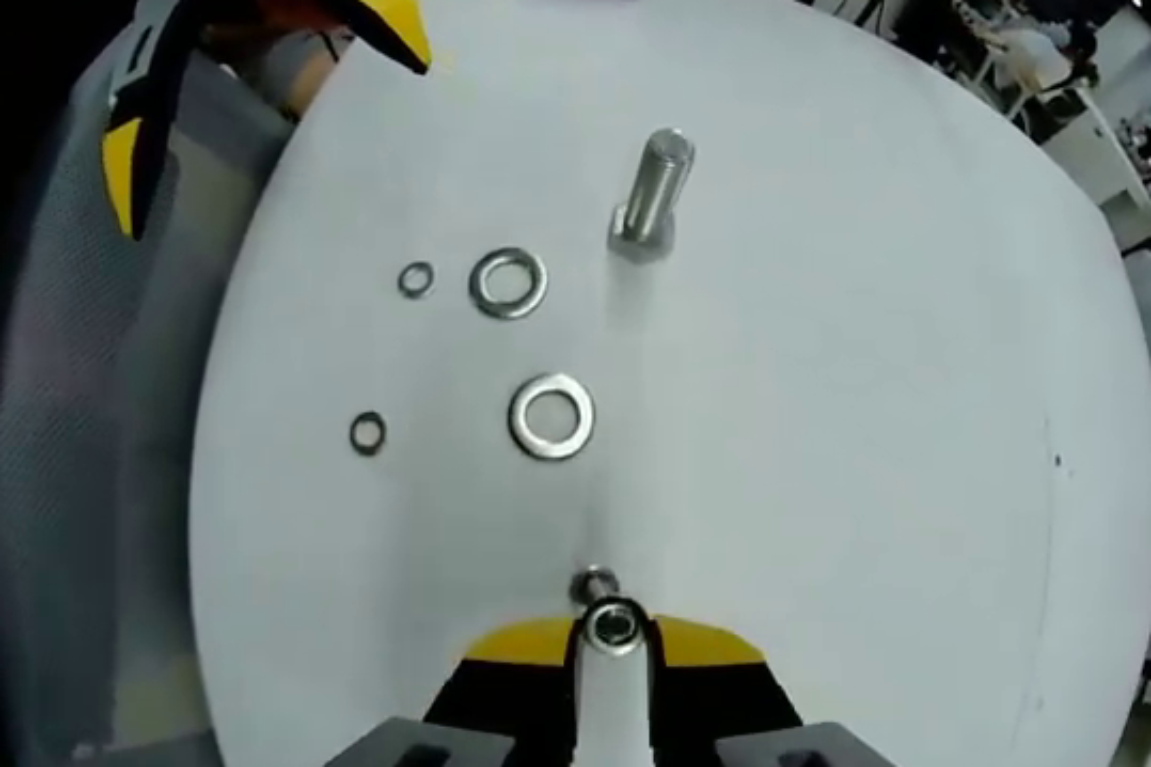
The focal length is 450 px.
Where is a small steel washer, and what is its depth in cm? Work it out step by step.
Pixel: (564, 385)
Edge pixels: (550, 374), (550, 460)
Span in pixels = 460 − 374 = 86 px
Real span ≈ 3.6 cm
Depth = focal length × real span ÷ span in pixels = 450 × 3.6 ÷ 86 = 18.8 cm
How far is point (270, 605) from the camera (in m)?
0.159
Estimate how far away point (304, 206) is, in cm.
19.4
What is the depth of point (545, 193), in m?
0.207
